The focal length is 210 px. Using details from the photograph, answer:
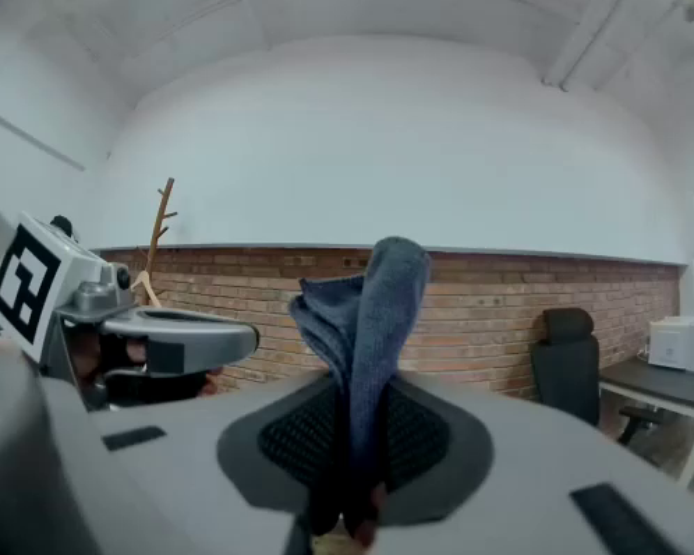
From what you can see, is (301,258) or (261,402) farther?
(301,258)

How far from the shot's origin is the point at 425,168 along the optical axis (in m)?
0.833

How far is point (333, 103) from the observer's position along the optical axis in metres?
0.928

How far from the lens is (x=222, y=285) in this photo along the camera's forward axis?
1.058m

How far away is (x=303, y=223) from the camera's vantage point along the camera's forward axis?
0.876m

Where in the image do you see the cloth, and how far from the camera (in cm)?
(376, 313), 9.8 cm

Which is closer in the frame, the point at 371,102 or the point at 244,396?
the point at 244,396

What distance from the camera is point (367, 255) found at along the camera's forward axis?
0.970 m

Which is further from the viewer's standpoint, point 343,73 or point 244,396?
point 343,73

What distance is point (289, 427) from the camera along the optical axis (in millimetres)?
65

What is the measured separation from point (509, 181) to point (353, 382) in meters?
1.141

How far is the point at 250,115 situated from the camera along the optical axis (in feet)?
3.242

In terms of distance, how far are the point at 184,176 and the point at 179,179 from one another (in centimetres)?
4.9

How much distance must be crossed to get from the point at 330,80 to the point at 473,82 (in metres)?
0.880

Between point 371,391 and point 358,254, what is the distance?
35.69 inches

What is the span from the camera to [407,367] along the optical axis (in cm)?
89.0

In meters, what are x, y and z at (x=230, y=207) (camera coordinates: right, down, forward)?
(-0.580, -0.343, 0.937)

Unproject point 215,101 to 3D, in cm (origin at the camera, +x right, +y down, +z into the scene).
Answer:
(-93.5, -120.5, 105.0)
